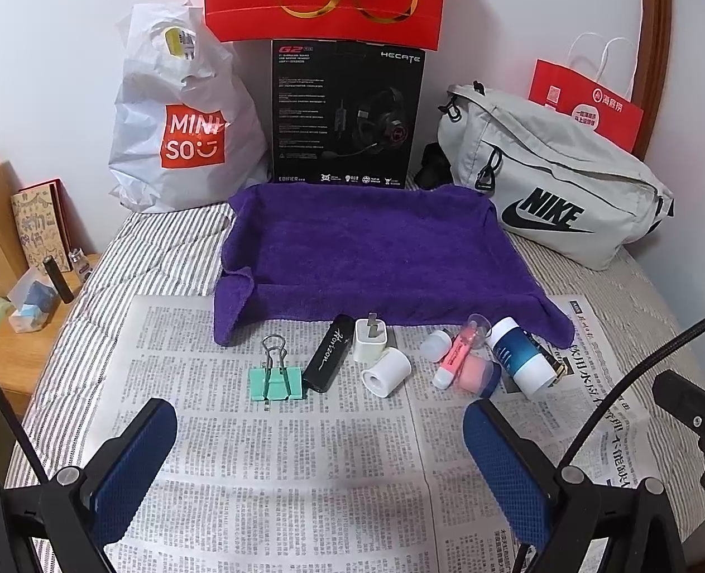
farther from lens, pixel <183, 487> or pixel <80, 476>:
Pixel <183, 487>
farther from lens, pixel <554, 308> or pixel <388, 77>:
Pixel <388, 77>
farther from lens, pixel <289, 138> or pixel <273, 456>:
Pixel <289, 138>
